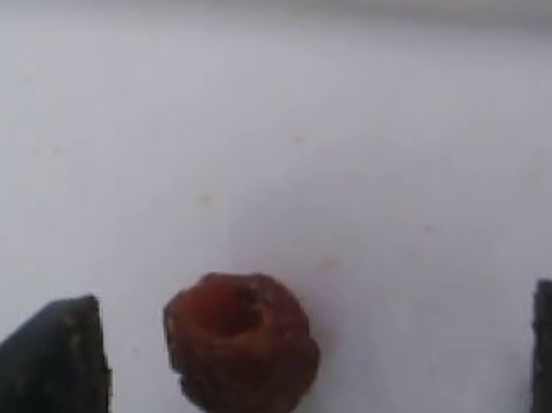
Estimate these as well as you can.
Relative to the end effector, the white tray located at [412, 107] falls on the right.
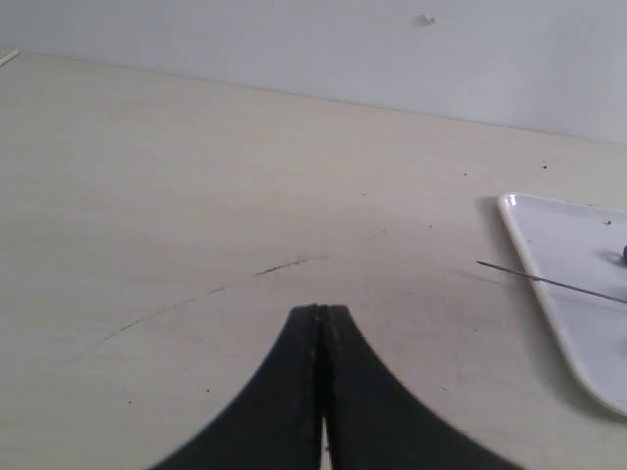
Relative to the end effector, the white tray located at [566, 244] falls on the right.
